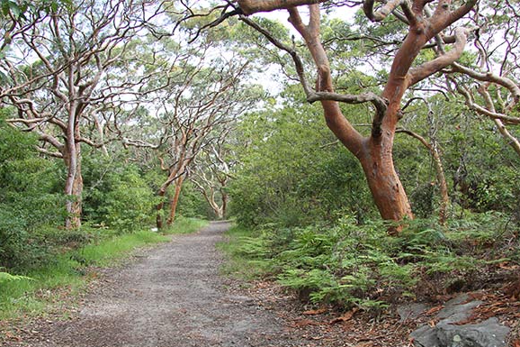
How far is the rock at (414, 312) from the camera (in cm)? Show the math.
Edges: (397, 315), (428, 306)
Real size ≈ 38.4 cm
Size in the image = sqrt((428 - 397)^2 + (315 - 306)^2) = 32 px
Focal length ≈ 440 px
Depth = focal length * real size / size in the image = 440 * 38.4 / 32 = 528.0 cm
